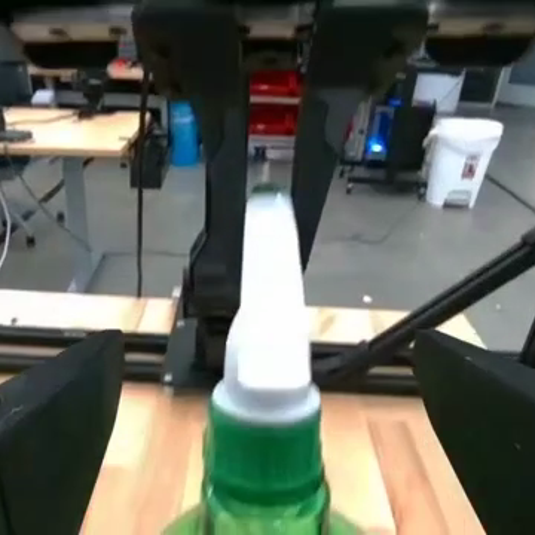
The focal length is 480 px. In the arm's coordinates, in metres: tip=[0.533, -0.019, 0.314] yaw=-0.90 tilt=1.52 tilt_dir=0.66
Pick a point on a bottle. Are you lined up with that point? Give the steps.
Bottle: pixel (263, 497)
Going straight down, the gripper lands at: (274, 355)
Offset right in the picture ≈ -0.001 m
Offset up in the picture ≈ -0.014 m
Picture right, in the arm's axes = (cos(yaw), sin(yaw)) = (cos(-0.90), sin(-0.90)) = (0.622, -0.783)
Picture up, in the arm's axes = (-sin(yaw), cos(yaw)) = (0.783, 0.622)
Move = offset right · picture right + offset up · picture up = -0.001 · (0.622, -0.783) + (-0.014) · (0.783, 0.622) = (-0.012, -0.008) m
Target = tip + move = (0.533, -0.019) + (-0.012, -0.008) = (0.521, -0.027) m
Distance to move = √((-0.012)² + (-0.008)²) = 0.014 m
Lined up (within 0.02 m)? 0.014 < 0.02, so yes
